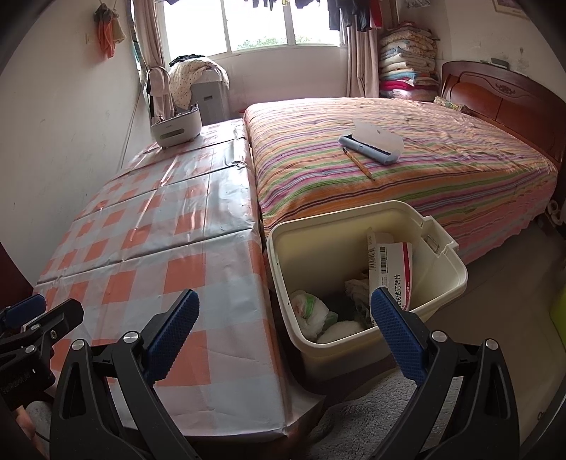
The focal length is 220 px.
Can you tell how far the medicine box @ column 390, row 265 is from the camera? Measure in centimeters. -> 27.2 cm
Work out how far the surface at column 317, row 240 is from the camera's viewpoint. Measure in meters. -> 0.297 m
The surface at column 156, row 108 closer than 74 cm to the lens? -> no
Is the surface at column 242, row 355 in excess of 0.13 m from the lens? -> yes
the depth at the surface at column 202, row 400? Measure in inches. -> 5.2 in
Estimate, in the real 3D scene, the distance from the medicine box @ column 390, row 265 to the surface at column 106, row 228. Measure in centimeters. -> 54.3 cm
